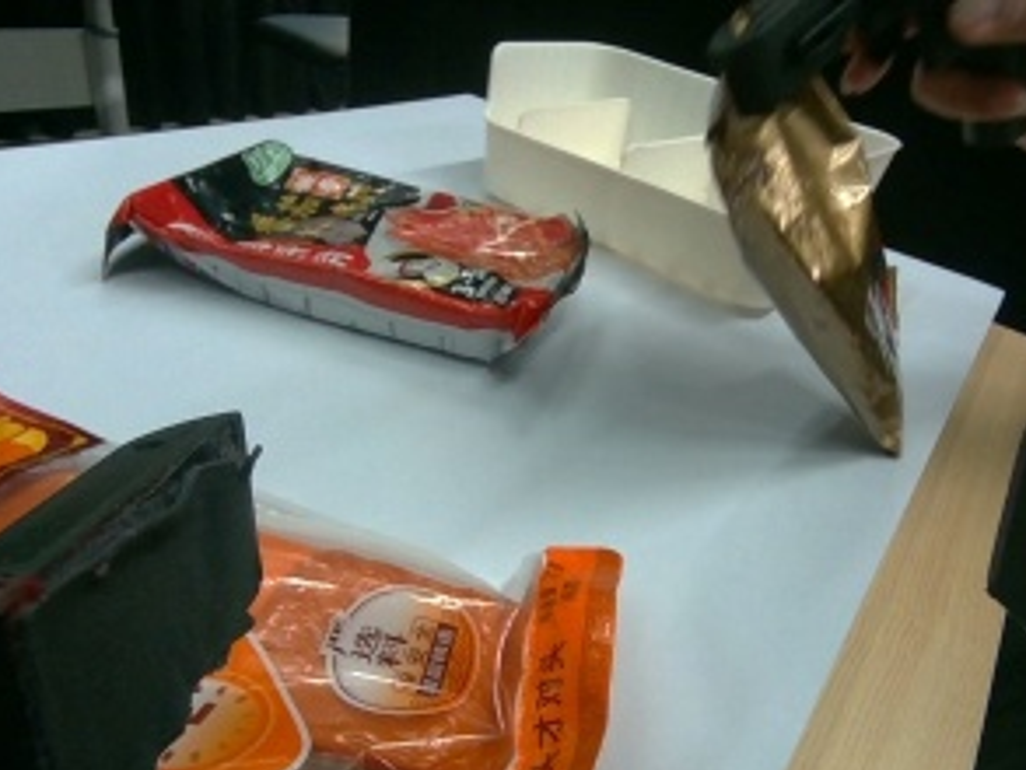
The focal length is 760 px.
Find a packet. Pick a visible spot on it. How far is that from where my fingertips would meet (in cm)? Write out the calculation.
Where the fingertips would meet: at (622, 464), depth ≈ 11.2 cm
Packet: at (442, 271), depth ≈ 32.5 cm
Ahead = object depth - fingertip depth = 32.5 - 11.2 = 21.3 cm
Right of the fingertips ≈ -5.6 cm
Down from the fingertips ≈ -7.0 cm
Distance = √(ahead² + right² + down²) = √(21.3² + (-5.6)² + (-7.0)²) = 23.1 cm
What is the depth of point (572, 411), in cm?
31.3
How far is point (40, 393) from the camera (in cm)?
25.8
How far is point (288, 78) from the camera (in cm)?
257.0
